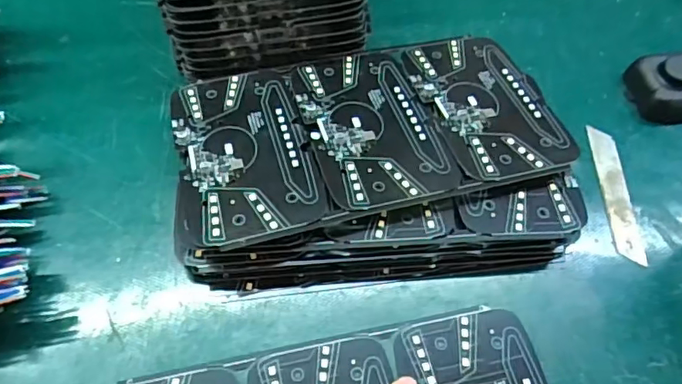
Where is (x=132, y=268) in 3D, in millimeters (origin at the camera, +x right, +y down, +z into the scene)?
(-122, 45, 310)

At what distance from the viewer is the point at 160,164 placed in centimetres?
34.4

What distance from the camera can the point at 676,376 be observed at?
0.287 metres

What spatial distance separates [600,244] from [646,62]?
0.146m

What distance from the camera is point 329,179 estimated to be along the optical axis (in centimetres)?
30.3

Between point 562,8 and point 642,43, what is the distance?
6.7cm

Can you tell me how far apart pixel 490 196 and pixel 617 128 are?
0.133 metres

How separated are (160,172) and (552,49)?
0.997ft

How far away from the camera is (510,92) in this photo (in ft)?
1.162

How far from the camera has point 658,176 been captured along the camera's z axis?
0.356 metres

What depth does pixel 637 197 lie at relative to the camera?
34.6 centimetres

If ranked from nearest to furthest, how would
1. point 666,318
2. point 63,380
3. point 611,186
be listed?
point 63,380 < point 666,318 < point 611,186

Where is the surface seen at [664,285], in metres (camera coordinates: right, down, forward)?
(0.193, 0.056, 0.316)

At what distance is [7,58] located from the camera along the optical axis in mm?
380

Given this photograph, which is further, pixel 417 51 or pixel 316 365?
pixel 417 51

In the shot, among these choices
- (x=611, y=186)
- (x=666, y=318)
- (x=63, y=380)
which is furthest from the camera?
(x=611, y=186)

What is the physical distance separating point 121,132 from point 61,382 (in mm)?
161

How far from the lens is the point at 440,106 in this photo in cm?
34.4

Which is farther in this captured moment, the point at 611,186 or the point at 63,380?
the point at 611,186

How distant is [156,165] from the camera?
344 millimetres

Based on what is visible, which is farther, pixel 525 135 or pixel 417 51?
pixel 417 51

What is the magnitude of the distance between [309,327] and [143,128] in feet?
0.581

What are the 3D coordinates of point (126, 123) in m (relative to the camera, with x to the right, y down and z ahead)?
(-0.146, -0.046, 0.359)
